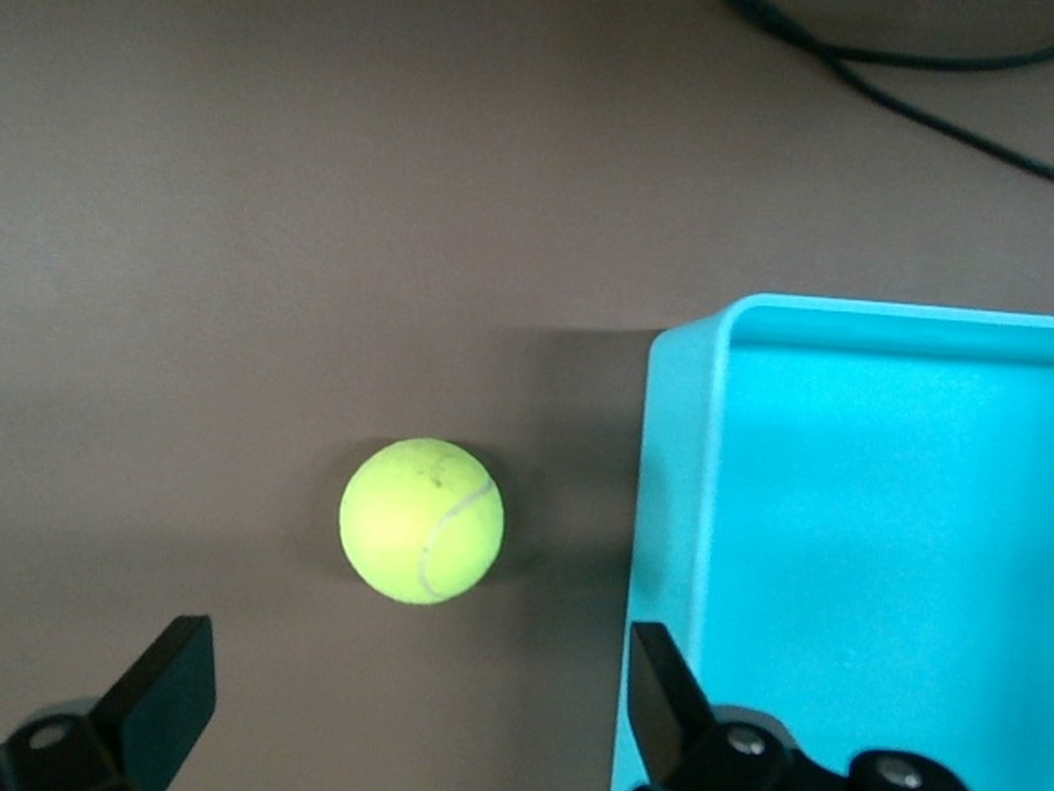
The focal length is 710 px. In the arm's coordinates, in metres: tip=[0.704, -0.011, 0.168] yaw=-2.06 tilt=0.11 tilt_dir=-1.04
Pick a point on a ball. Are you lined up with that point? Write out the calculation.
Ball: pixel (423, 520)
Spot straight below the gripper: (426, 537)
Error right in the image ≈ 0.000 m
Error up in the image ≈ 0.006 m
Image right, in the arm's axes = (cos(yaw), sin(yaw)) = (cos(-2.06), sin(-2.06)) = (-0.470, -0.883)
Image up, in the arm's axes = (-sin(yaw), cos(yaw)) = (0.883, -0.470)
Move = error right · image right + error up · image up = 0.000 · (-0.470, -0.883) + 0.006 · (0.883, -0.470) = (0.005, -0.003) m
Goal = tip + move = (0.704, -0.011) + (0.005, -0.003) = (0.709, -0.014) m
Distance to move = √(0.005² + (-0.003)²) = 0.006 m
Lined up (within 0.02 m)? 0.006 < 0.02, so yes
